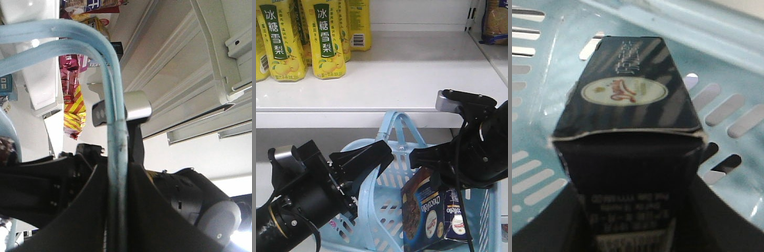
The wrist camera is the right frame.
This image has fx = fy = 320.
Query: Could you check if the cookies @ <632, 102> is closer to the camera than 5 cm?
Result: no
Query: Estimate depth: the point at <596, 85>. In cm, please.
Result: around 10.7 cm
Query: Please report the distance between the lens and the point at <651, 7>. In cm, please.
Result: around 11.6 cm
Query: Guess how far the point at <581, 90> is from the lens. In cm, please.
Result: around 10.3 cm
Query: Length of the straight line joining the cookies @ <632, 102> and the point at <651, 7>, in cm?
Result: around 4.3 cm
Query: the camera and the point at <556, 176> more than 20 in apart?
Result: no
